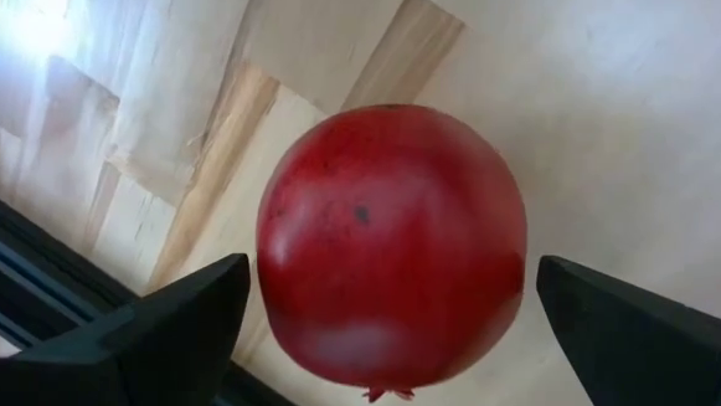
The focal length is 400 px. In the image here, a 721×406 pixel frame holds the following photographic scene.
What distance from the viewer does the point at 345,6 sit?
0.14m

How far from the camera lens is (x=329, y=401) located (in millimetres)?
205

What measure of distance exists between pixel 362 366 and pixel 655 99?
0.384 ft

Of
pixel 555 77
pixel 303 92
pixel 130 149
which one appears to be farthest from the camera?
pixel 130 149

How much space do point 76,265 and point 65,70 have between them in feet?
0.32

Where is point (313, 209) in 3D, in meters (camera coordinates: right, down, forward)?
(-0.010, 0.001, 0.089)

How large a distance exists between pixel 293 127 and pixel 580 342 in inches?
4.59

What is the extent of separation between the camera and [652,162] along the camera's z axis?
5.04 inches

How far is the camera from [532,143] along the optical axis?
135 millimetres

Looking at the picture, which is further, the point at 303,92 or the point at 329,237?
the point at 303,92

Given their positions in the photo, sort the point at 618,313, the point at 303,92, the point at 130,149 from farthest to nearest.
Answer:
the point at 130,149
the point at 303,92
the point at 618,313

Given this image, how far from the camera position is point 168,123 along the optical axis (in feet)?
0.56

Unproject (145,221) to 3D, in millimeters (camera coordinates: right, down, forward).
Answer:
(-104, 9, 193)

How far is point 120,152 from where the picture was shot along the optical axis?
0.595 feet

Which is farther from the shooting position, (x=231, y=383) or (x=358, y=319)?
(x=231, y=383)

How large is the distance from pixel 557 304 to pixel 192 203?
5.97 inches

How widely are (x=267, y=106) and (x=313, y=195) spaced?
79 millimetres

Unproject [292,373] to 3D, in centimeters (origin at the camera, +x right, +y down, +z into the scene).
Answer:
(-3.5, 8.7, 20.5)

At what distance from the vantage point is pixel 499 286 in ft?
0.31

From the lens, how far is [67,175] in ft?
0.64

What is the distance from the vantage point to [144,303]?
74 mm

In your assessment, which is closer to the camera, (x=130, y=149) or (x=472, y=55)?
(x=472, y=55)

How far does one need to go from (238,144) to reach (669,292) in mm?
170
